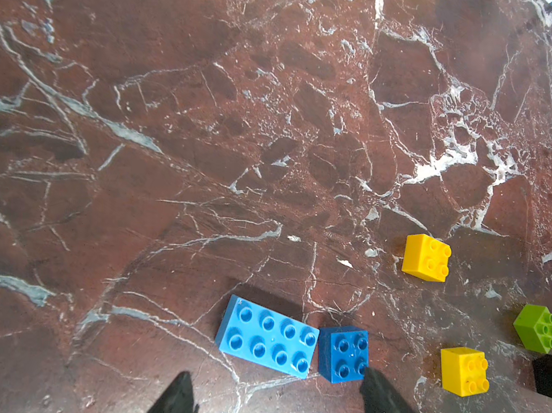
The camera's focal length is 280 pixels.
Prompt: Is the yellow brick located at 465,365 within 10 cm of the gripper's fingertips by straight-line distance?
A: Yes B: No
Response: B

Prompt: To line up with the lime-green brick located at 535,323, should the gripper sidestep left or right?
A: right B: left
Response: A

